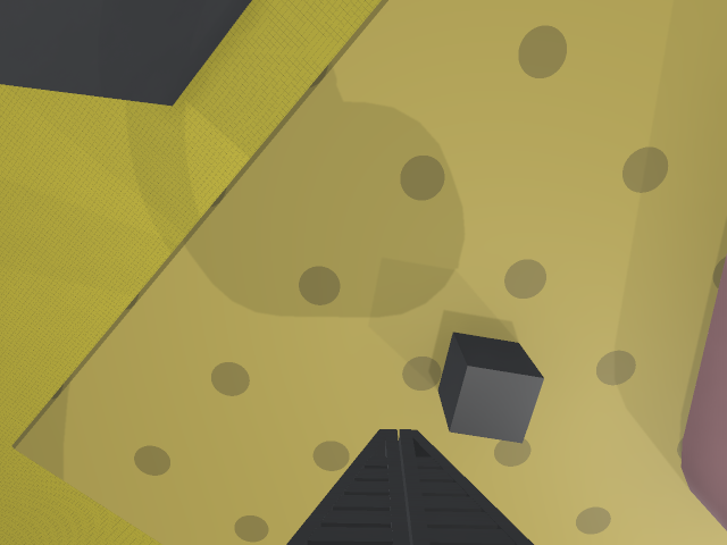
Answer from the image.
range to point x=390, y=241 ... 16.6 cm
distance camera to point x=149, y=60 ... 64.2 cm
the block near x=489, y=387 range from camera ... 15.4 cm
